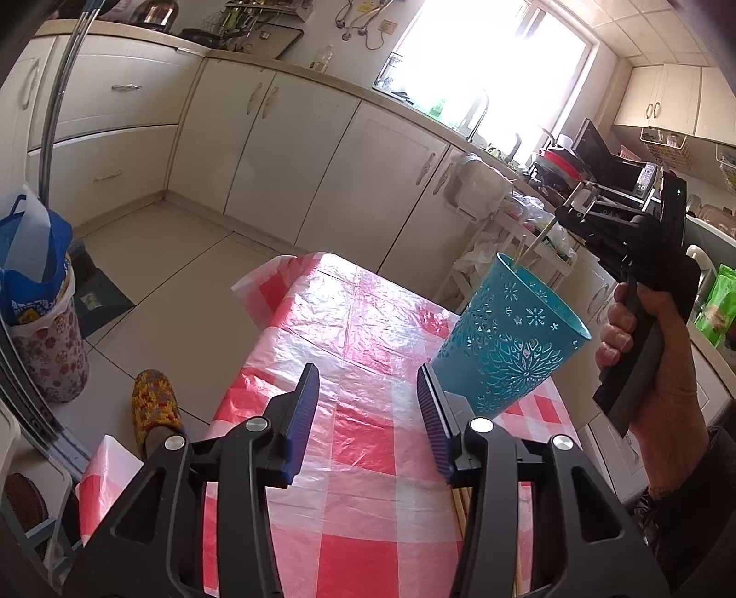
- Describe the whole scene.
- This is a kitchen with pale cabinets, a tiled floor and a bright window above the counter. In front is a table with a red and white checked cover, where a patterned container stands. A hand on the right holds a black device, and dark gripper jaws reach in from the bottom edge.
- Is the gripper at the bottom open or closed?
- It is open.
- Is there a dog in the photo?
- No, there is no dog in view.
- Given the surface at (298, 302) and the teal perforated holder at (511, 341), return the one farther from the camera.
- the surface at (298, 302)
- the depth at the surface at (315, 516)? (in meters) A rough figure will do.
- roughly 0.14 m
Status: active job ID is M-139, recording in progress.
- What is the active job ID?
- The active job ID is M-139.
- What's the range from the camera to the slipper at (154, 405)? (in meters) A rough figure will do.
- roughly 0.39 m
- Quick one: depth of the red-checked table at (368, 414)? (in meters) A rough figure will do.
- roughly 0.23 m
